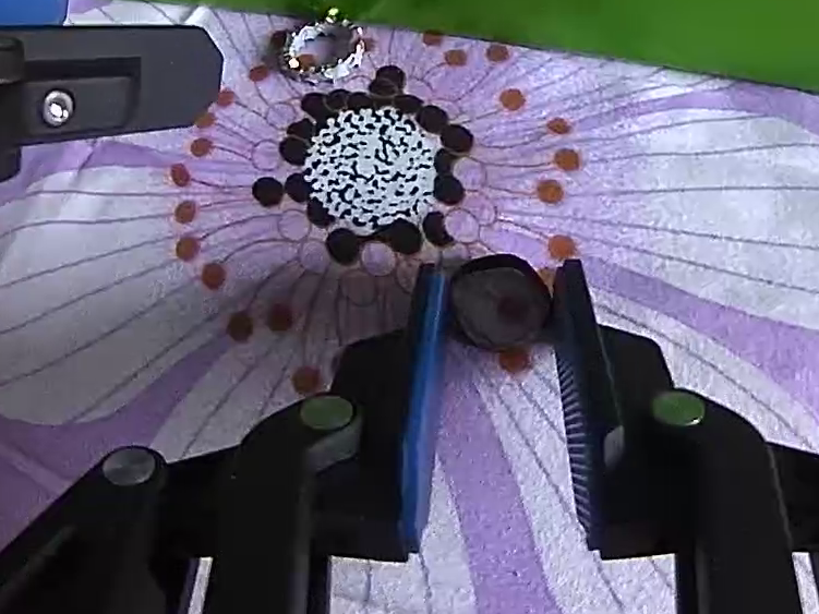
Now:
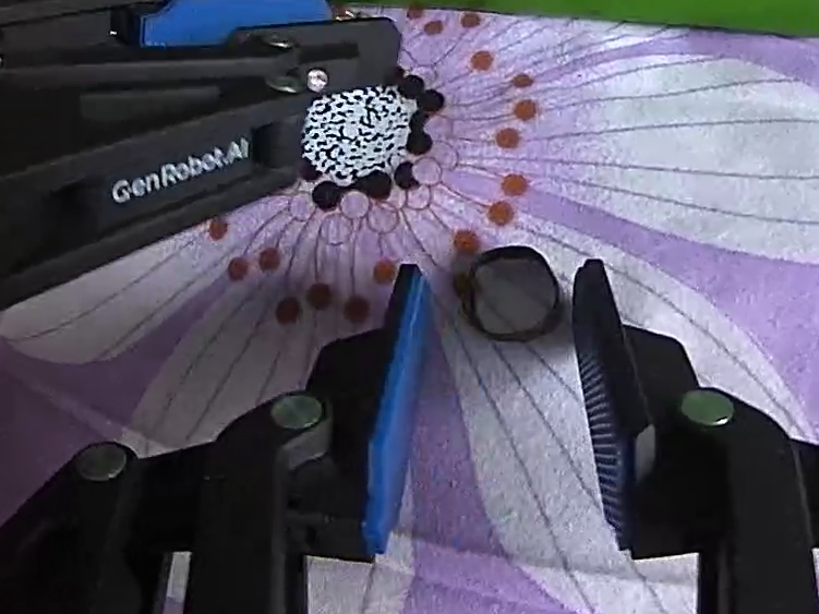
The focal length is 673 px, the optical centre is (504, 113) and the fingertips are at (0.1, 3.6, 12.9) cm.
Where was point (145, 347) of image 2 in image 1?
[131, 411]
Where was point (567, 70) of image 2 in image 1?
[607, 119]
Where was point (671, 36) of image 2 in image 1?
[712, 88]
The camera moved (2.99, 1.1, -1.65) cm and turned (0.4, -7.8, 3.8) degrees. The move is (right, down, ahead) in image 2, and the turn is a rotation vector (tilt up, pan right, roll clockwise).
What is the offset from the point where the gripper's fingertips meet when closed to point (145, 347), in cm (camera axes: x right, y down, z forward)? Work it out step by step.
Match in image 1: (131, 411)
Lens distortion: large, but it has little effect on this depth
Corrected for the turn = (131, 411) rotated by (-0.4, 7.8, -3.8) degrees = (261, 418)
Parallax in x = 261 − 145 = 116 px
Pixels from centre = 261 − 504 = -243 px
Depth = (focal length × move right − pixels from centre × move ahead) / parallax = (673 × 2.99 − (-243) × (-1.65)) / 116 = (2012.27 − 400.95) / 116 = 1611.32 / 116 = 13.9 cm
Right of the camera ≈ -8.7 cm
Down from the camera ≈ 5.7 cm
Offset = (right, down, depth) − fingertips = (-8.7, 5.7, 13.9) − (0.1, 3.6, 12.9) = (-8.8, 2.1, 1.0) cm
Between the fingers? no
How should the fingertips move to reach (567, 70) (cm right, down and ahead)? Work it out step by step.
Match in image 1: (607, 119)
Lens distortion: small
Corrected for the turn = (607, 119) rotated by (-0.4, 7.8, -3.8) degrees = (704, 114)
Parallax in x = 704 − 567 = 137 px
Pixels from centre = 704 − 504 = 200 px
Depth = (focal length × move right − pixels from centre × move ahead) / parallax = (673 × 2.99 − 200 × (-1.65)) / 137 = (2012.27 − (-330)) / 137 = 2342.27 / 137 = 17.1 cm
Right of the camera = (x − centre x) × depth / focal length = (567 − 504) × 17.1 / 673 = 1.6 cm
Down from the camera = (y − centre y) × depth / focal length = (70 − 113) × 17.1 / 673 = -1.1 cm
Offset = (right, down, depth) − fingertips = (1.6, -1.1, 17.1) − (0.1, 3.6, 12.9) = (1.5, -4.7, 4.2) cm
Between the fingers? no
